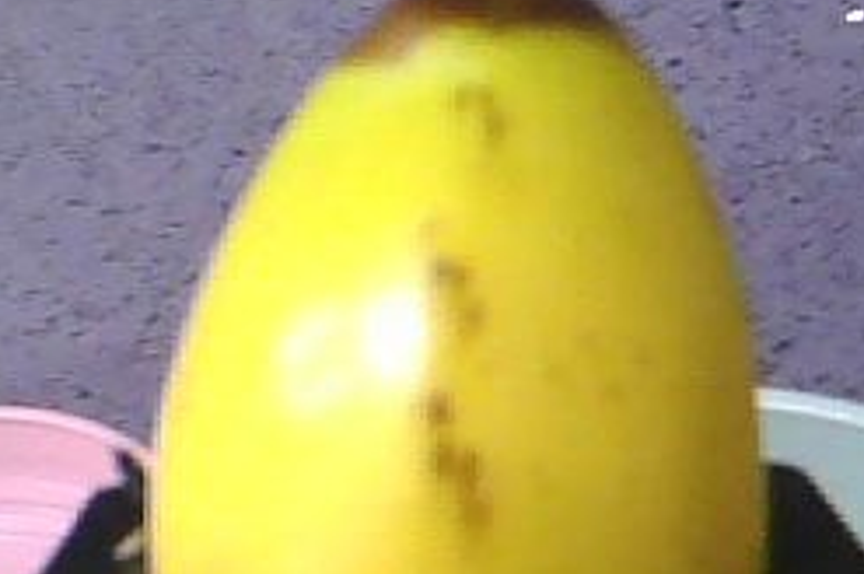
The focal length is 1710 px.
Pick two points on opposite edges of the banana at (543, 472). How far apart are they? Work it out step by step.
True size ≈ 3.5 cm
Endpoints: (155, 472), (757, 472)
Apparent size = 757 − 155 = 602 px
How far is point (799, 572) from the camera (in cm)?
9.5
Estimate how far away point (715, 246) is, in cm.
10.5
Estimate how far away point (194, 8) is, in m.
0.548
